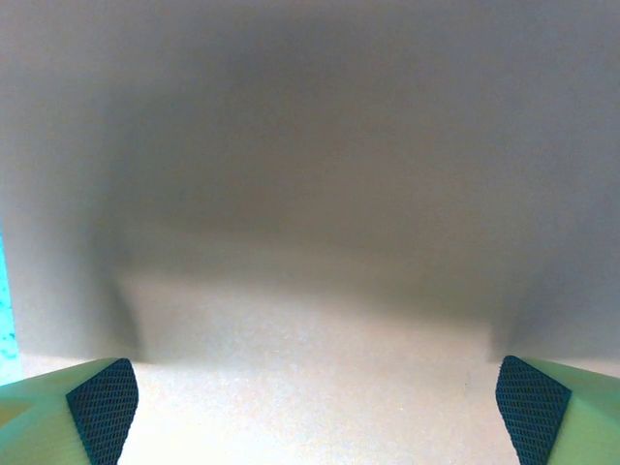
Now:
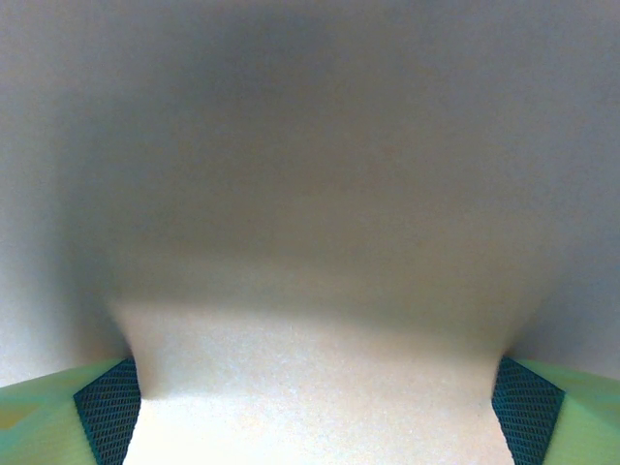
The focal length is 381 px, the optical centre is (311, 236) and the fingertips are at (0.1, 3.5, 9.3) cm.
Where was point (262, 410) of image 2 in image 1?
[264, 383]
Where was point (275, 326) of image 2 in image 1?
[281, 302]
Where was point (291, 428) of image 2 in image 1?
[289, 402]
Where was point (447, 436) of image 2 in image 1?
[434, 414]
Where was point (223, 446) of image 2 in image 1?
[225, 417]
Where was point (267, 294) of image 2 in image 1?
[275, 271]
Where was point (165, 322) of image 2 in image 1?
[178, 296]
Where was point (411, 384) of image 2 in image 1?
[403, 361]
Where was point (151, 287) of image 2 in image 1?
[167, 263]
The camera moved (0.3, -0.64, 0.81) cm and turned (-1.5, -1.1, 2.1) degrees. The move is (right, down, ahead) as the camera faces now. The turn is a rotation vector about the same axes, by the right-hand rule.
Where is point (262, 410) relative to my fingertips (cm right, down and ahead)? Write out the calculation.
Match in image 1: (264, 383)
Lens distortion: small
Without the rotation = (264, 383) rotated by (1.5, 1.1, -2.1) degrees = (277, 373)
Shift in y = 373 - 410 = -37 px
Pixels from centre = 373 - 236 = 137 px
Depth = (focal length × move down - pixels from centre × move ahead) / shift = (381 × (-0.64) - 137 × 0.81) / (-37) = (-243.84 - 110.97) / (-37) = -354.81 / (-37) = 9.6 cm
Right of the camera = (x - centre x) × depth / focal length = (262 - 311) × 9.6 / 381 = -1.2 cm
Down from the camera = (y - centre y) × depth / focal length = (410 - 236) × 9.6 / 381 = 4.4 cm
From the fingertips = (right, down, depth) - fingertips = (-1.2, 4.4, 9.6) - (0.1, 3.5, 9.3) = (-1.3, 0.9, 0.3) cm
Would closing now pinch that exact spot? yes
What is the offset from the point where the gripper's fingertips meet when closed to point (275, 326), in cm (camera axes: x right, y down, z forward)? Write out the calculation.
Match in image 1: (281, 302)
Lens distortion: small
Without the rotation = (281, 302) rotated by (1.5, 1.1, -2.1) degrees = (291, 293)
Shift in y = 293 - 326 = -33 px
Pixels from centre = 293 - 236 = 57 px
Depth = (focal length × move down - pixels from centre × move ahead) / shift = (381 × (-0.64) - 57 × 0.81) / (-33) = (-243.84 - 46.17) / (-33) = -290.01 / (-33) = 8.8 cm
Right of the camera = (x - centre x) × depth / focal length = (275 - 311) × 8.8 / 381 = -0.8 cm
Down from the camera = (y - centre y) × depth / focal length = (326 - 236) × 8.8 / 381 = 2.1 cm
From the fingertips = (right, down, depth) - fingertips = (-0.8, 2.1, 8.8) - (0.1, 3.5, 9.3) = (-0.9, -1.4, -0.5) cm
Would closing now pinch that exact spot? maybe
